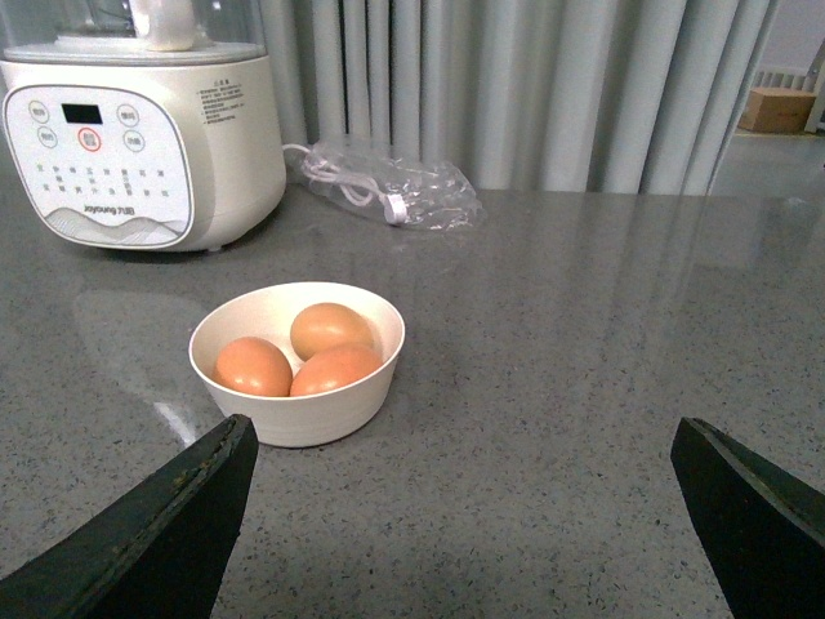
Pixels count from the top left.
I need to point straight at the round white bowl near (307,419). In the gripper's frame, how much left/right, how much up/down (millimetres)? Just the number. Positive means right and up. (-61, -102)
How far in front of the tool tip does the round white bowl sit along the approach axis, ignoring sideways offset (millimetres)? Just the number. 118
